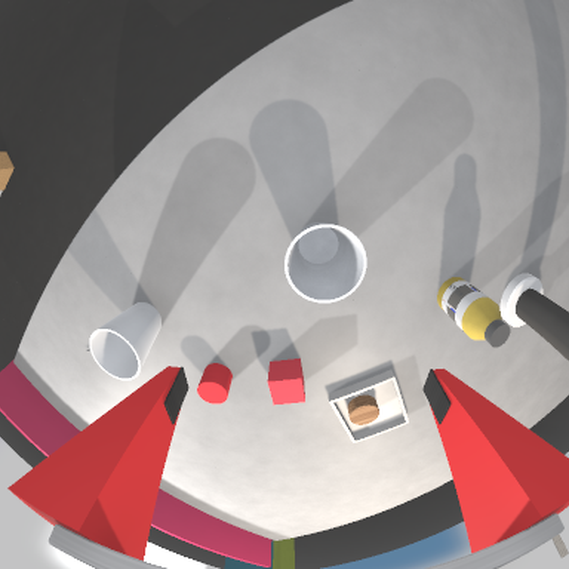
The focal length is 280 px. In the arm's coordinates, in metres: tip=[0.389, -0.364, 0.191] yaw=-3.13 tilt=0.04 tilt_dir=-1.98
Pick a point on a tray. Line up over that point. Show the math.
Tray: at (384, 400)
Spot straight below the gripper: (297, 240)
Offset right in the image ≈ 0.153 m
Offset up in the image ≈ -0.269 m
Image right, in the arm's axes = (cos(yaw), sin(yaw)) = (cos(-3.13), sin(-3.13)) = (-1.000, -0.012)
Image up, in the arm's axes = (-sin(yaw), cos(yaw)) = (0.012, -1.000)
Move = offset right × image right + offset up × image up = 0.153 × (-1.000, -0.012) + (-0.269) × (0.012, -1.000) = (-0.156, 0.267) m
Goal = tip + move = (0.389, -0.364) + (-0.156, 0.267) = (0.233, -0.097) m
Length of the move = √((-0.156)² + 0.267²) = 0.309 m
Lined up already (within 0.02 m)? 0.309 ≥ 0.02, so no
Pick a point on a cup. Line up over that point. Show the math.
Cup: at (325, 263)
Spot straight below the gripper: (297, 240)
Offset right in the image ≈ 0.035 m
Offset up in the image ≈ -0.033 m
Image right, in the arm's axes = (cos(yaw), sin(yaw)) = (cos(-3.13), sin(-3.13)) = (-1.000, -0.012)
Image up, in the arm's axes = (-sin(yaw), cos(yaw)) = (0.012, -1.000)
Move = offset right × image right + offset up × image up = 0.035 × (-1.000, -0.012) + (-0.033) × (0.012, -1.000) = (-0.035, 0.033) m
Goal = tip + move = (0.389, -0.364) + (-0.035, 0.033) = (0.354, -0.331) m
Length of the move = √((-0.035)² + 0.033²) = 0.048 m
Lined up already (within 0.02 m)? 0.048 ≥ 0.02, so no
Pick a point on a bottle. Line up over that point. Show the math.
Bottle: at (473, 311)
Spot straight below the gripper: (297, 240)
Offset right in the image ≈ 0.202 m
Offset up in the image ≈ -0.060 m
Image right, in the arm's axes = (cos(yaw), sin(yaw)) = (cos(-3.13), sin(-3.13)) = (-1.000, -0.012)
Image up, in the arm's axes = (-sin(yaw), cos(yaw)) = (0.012, -1.000)
Move = offset right × image right + offset up × image up = 0.202 × (-1.000, -0.012) + (-0.060) × (0.012, -1.000) = (-0.203, 0.058) m
Goal = tip + move = (0.389, -0.364) + (-0.203, 0.058) = (0.186, -0.306) m
Length of the move = √((-0.203)² + 0.058²) = 0.211 m
Lined up already (within 0.02 m)? 0.211 ≥ 0.02, so no
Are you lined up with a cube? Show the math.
Cube: at (286, 381)
Spot straight below the gripper: (297, 240)
Offset right in the image ≈ -0.009 m
Offset up in the image ≈ -0.182 m
Image right, in the arm's axes = (cos(yaw), sin(yaw)) = (cos(-3.13), sin(-3.13)) = (-1.000, -0.012)
Image up, in the arm's axes = (-sin(yaw), cos(yaw)) = (0.012, -1.000)
Move = offset right × image right + offset up × image up = -0.009 × (-1.000, -0.012) + (-0.182) × (0.012, -1.000) = (0.007, 0.182) m
Goal = tip + move = (0.389, -0.364) + (0.007, 0.182) = (0.396, -0.182) m
Length of the move = √(0.007² + 0.182²) = 0.182 m
Lined up (within 0.02 m)? 0.182 ≥ 0.02, so no
